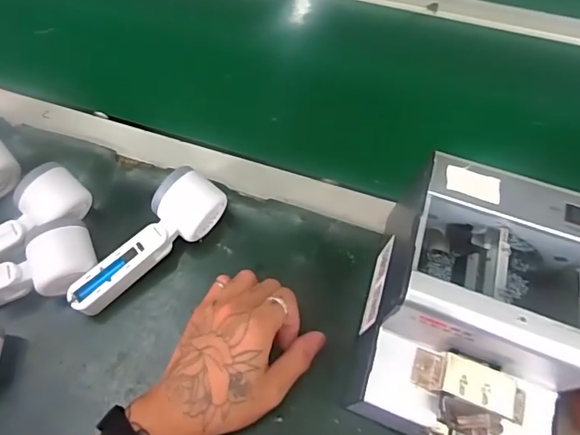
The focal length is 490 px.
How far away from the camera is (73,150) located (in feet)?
1.702

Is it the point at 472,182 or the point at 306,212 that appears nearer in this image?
the point at 472,182

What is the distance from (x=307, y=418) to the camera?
44.7 centimetres

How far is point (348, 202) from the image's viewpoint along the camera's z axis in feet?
1.726

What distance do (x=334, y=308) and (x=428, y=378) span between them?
0.117 m

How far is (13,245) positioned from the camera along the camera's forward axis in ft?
1.426

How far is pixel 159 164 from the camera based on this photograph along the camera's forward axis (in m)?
0.529

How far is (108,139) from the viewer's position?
0.528 meters

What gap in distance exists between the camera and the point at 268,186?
20.89 inches

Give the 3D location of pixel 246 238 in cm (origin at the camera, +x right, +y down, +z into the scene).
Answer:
(-4.6, 1.8, 50.3)

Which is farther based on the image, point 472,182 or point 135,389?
point 135,389

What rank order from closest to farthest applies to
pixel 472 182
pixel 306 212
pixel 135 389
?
pixel 472 182
pixel 135 389
pixel 306 212

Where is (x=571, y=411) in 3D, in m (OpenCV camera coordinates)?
(0.220, 0.149, 0.460)

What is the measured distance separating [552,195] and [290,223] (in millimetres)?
230

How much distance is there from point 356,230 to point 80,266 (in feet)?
0.879

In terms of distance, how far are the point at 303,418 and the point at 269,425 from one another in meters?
0.030

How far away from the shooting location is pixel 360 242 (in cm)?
50.5

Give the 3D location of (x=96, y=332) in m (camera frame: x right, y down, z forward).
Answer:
(-0.186, 0.107, 0.462)

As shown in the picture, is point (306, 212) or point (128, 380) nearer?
point (128, 380)

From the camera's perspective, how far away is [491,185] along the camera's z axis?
0.377 metres

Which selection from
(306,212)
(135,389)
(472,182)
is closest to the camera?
(472,182)

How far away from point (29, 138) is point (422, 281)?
44.3cm

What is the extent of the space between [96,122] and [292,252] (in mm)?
277
